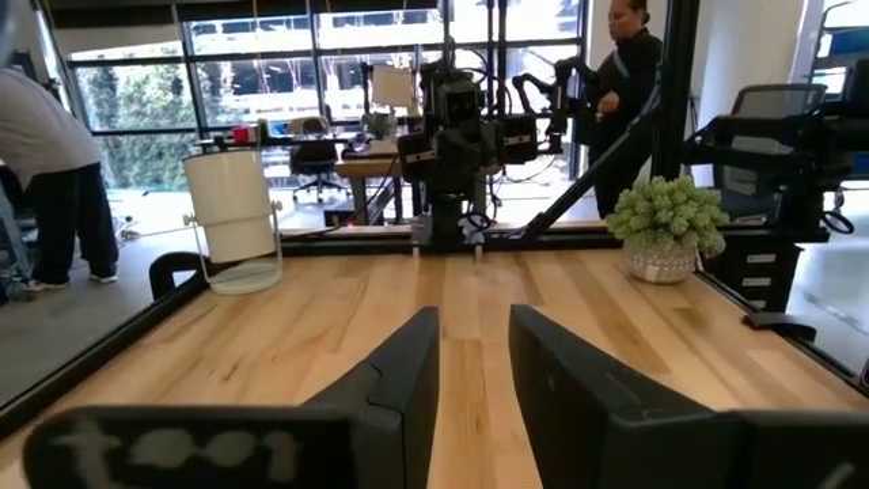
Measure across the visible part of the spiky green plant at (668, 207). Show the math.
Real size ≈ 9.2 cm
Edge pixels: (664, 248), (671, 181)
Size in pixels = sqrt((671 - 664)^2 + (248 - 181)^2) = 67 px
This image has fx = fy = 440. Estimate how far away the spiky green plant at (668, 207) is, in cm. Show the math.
Depth = focal length * real size / size in pixels = 440 * 9.2 / 67 = 60.4 cm
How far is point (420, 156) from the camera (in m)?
0.585
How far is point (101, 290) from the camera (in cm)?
285.6
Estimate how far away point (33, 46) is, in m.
3.813
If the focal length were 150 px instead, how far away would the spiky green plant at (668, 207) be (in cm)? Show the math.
Depth = focal length * real size / size in pixels = 150 * 9.2 / 67 = 20.6 cm
